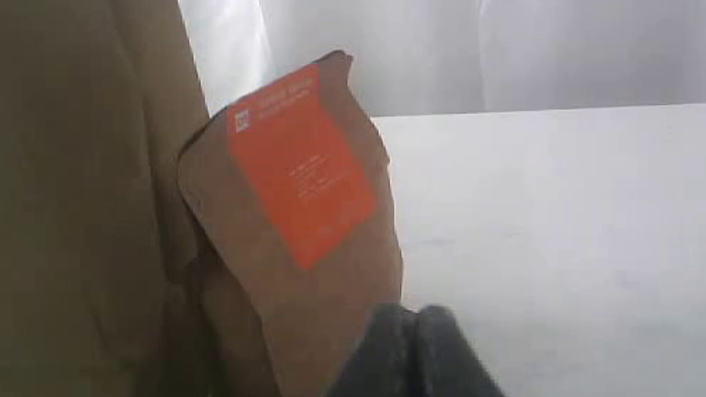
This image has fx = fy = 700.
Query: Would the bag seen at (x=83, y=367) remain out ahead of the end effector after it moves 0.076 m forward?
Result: Yes
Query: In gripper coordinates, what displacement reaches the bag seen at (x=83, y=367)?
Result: Left 0.151 m; down 0.128 m; forward 0.177 m
